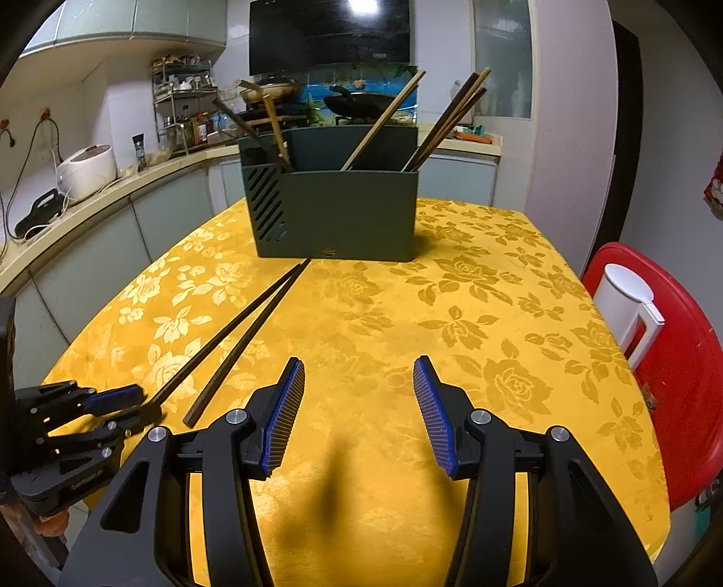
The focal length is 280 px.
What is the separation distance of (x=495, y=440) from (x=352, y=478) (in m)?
0.111

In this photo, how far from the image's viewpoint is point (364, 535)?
0.365 feet

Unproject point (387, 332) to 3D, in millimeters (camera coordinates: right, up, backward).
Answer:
(25, -32, -243)

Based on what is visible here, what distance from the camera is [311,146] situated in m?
0.301

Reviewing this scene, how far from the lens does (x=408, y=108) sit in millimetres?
1209

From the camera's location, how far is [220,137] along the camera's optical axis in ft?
3.714

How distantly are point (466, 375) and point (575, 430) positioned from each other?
4.19 inches

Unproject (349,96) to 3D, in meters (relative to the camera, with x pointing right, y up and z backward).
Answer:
(-0.037, 0.776, -0.878)

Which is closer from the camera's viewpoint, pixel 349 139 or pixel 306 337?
pixel 306 337

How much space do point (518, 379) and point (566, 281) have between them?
0.211m

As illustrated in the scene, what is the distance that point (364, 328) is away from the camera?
249 millimetres

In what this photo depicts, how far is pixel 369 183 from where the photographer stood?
284mm

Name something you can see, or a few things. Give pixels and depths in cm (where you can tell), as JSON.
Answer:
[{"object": "red chair", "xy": [669, 361]}, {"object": "white jug", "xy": [628, 307]}, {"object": "holder", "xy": [335, 212], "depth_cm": 31.0}, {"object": "table", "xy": [475, 316], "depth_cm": 25.7}]

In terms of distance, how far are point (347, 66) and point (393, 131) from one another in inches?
51.87

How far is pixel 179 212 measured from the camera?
0.888 m

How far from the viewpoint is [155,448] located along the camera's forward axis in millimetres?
55

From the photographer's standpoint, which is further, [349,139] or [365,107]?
[365,107]

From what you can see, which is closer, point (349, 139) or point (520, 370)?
point (520, 370)
